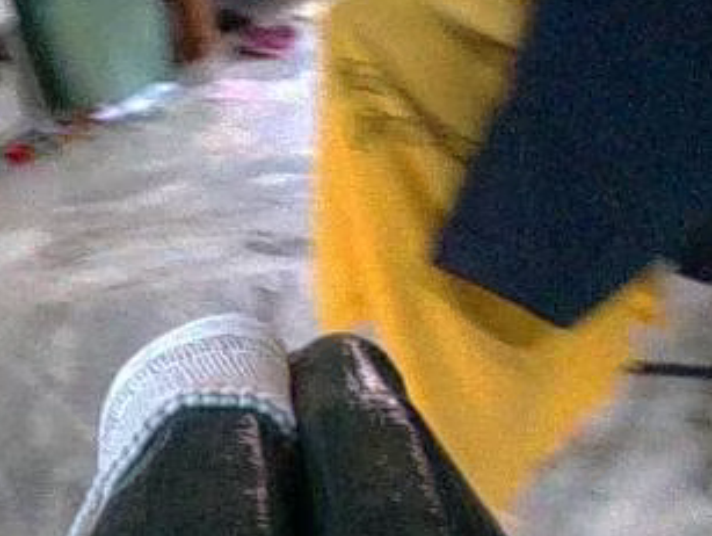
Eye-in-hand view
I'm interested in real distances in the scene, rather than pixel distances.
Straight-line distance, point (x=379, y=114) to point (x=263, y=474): 0.64 m.
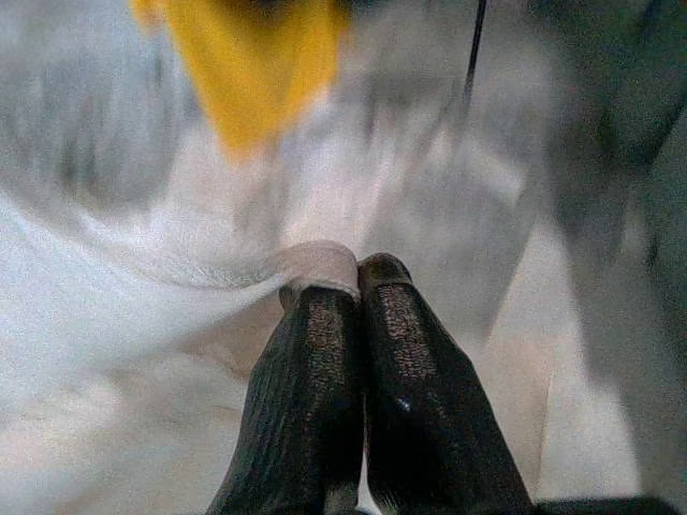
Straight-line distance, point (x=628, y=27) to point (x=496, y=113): 0.31 m.
